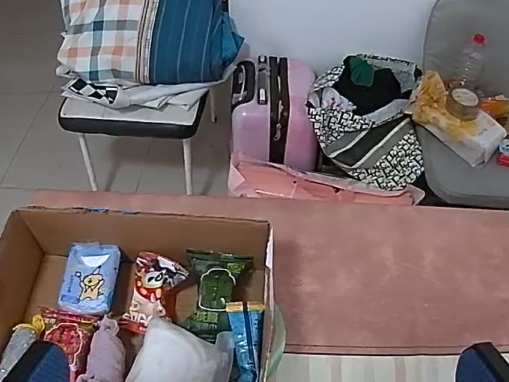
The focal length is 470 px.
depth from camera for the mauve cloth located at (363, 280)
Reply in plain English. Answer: The depth is 0.57 meters.
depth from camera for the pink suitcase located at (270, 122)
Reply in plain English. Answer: The depth is 1.10 meters.
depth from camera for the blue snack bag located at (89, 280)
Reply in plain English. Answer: The depth is 0.53 meters.
